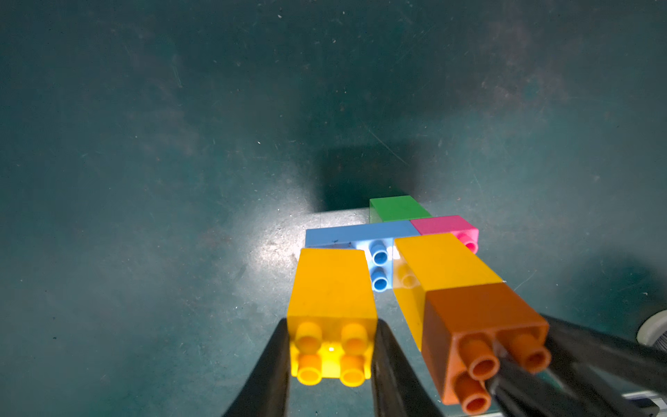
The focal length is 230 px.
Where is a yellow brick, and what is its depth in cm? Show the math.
Pixel: (332, 313)
Opposite edges: (287, 315), (377, 318)
Span in the image = √((377 - 287)² + (318 - 315)²) = 90 px
True span ≈ 3.2 cm
Distance = focal length · true span / span in the image = 230 · 3.2 / 90 = 8.2 cm
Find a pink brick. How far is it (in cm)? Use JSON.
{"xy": [452, 225], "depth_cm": 13.1}
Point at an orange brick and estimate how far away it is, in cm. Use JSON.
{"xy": [480, 322], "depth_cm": 7.9}
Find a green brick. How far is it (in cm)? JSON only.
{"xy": [390, 209], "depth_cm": 15.7}
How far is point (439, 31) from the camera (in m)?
0.142
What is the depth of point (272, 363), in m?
0.071
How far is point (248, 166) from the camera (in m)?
0.162
